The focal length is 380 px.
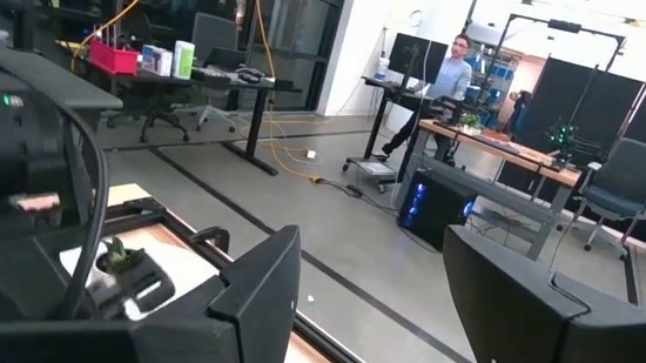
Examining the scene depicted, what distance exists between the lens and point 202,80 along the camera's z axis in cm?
254.3

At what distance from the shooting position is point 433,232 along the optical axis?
2920mm

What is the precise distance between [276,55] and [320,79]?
0.912 m

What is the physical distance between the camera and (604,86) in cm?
386.8

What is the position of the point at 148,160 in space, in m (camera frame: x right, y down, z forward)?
(-1.356, -0.166, 3.030)

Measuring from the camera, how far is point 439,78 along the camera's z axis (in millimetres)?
3419

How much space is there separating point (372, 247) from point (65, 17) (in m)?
3.089

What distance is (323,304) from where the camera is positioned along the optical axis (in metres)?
2.008

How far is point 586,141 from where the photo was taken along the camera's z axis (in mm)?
3026

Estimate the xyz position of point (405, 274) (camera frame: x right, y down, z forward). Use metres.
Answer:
(0.544, 0.605, 2.473)

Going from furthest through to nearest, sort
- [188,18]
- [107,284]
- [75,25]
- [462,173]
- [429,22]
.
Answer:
[429,22]
[188,18]
[75,25]
[462,173]
[107,284]

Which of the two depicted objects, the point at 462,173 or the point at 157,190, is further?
the point at 462,173

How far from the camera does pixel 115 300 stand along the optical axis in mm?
322

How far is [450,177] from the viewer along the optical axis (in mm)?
2958

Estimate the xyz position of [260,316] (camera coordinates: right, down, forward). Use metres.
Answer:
(-0.011, 0.024, 0.070)

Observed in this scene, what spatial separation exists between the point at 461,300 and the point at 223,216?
100.88 inches

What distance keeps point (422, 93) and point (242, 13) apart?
2245 mm

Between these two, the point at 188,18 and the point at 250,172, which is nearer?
the point at 250,172

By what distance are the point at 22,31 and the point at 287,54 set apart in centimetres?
418.7

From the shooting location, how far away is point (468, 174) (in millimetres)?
2901

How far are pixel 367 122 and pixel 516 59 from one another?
2.473 metres

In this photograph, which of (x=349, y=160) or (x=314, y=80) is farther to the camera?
(x=314, y=80)

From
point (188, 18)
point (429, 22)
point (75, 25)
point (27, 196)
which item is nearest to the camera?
point (27, 196)
